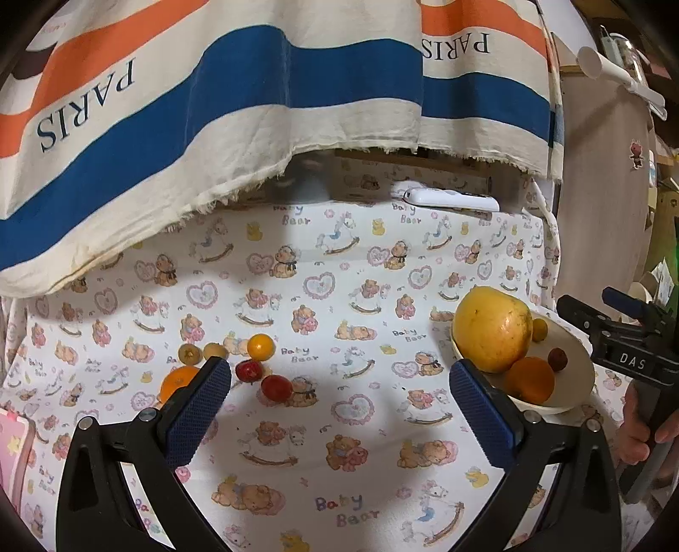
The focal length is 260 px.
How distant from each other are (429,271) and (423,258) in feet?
0.073

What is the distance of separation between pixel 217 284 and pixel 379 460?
0.224 m

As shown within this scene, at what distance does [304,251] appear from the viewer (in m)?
0.265

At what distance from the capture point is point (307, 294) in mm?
290

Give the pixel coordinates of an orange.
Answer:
[178,380]

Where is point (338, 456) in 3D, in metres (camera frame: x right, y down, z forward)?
(0.000, 0.124, 0.157)

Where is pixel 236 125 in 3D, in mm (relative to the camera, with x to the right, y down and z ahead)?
(-59, -91, 123)

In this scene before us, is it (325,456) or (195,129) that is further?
(325,456)

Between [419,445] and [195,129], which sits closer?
[195,129]

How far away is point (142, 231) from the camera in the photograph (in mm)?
159

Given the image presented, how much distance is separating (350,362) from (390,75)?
0.275m

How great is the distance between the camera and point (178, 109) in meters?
0.131

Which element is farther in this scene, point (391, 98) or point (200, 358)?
point (200, 358)

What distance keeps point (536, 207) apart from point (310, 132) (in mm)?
442

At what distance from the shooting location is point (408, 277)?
319mm

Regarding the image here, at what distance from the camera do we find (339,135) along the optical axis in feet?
0.686

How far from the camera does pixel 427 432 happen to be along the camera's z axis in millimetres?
174

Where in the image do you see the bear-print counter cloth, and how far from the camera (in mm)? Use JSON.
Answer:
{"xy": [340, 467], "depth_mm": 148}

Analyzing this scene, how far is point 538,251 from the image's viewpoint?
38.6 centimetres
